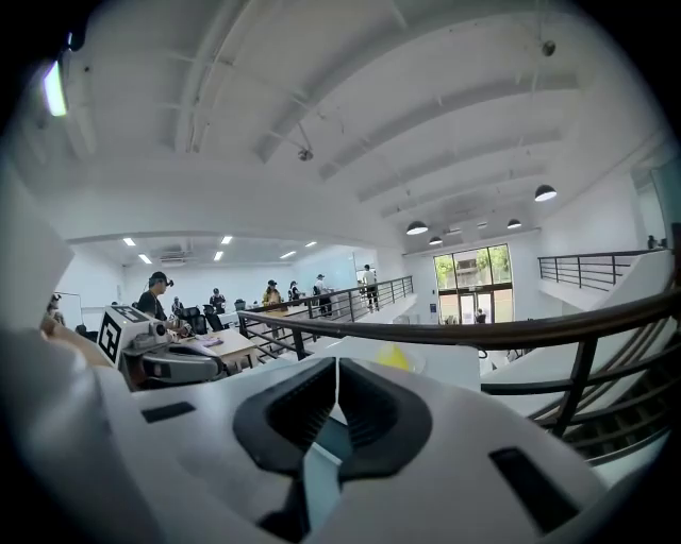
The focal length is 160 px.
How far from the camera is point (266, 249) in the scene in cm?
587.9

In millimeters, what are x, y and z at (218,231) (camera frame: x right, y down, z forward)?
(-1863, -711, 2079)

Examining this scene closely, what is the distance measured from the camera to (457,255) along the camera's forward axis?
221.20 inches

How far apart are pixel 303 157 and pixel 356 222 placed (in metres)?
2.877

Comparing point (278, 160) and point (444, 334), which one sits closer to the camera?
point (444, 334)

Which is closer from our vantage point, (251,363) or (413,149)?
(251,363)

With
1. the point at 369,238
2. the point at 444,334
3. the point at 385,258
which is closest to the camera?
the point at 444,334

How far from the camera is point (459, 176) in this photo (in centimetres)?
321.7

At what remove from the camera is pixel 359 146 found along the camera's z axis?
8.511ft

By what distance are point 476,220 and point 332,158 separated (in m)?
5.111

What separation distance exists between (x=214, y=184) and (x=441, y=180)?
4.993 m

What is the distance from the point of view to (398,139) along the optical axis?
2412 millimetres

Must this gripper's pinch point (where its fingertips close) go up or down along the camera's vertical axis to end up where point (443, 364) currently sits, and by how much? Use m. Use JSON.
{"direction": "down", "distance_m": 0.139}

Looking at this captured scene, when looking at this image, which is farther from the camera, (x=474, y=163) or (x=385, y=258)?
(x=385, y=258)

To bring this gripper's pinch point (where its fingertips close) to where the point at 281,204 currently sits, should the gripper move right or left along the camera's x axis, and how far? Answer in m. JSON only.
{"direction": "left", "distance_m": 1.128}

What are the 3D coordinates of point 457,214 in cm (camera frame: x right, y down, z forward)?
(417.0, -227.1, 481.9)

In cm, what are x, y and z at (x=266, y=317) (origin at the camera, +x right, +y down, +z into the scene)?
(-64.7, 35.0, 132.2)

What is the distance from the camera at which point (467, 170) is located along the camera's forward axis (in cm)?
291.6

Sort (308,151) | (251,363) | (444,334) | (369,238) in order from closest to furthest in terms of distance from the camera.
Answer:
(444,334), (251,363), (308,151), (369,238)

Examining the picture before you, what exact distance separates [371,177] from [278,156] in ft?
7.584

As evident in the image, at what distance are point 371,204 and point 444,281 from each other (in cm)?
433.0

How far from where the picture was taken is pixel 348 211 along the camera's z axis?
423.3 centimetres

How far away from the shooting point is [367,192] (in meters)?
4.230

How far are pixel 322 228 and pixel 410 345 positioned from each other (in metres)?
3.410

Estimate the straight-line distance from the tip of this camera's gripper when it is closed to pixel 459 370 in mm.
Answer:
320

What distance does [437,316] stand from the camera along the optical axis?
6.119 m

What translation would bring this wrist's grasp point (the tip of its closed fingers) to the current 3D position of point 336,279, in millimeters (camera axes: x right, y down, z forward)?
(-126, 46, 5813)
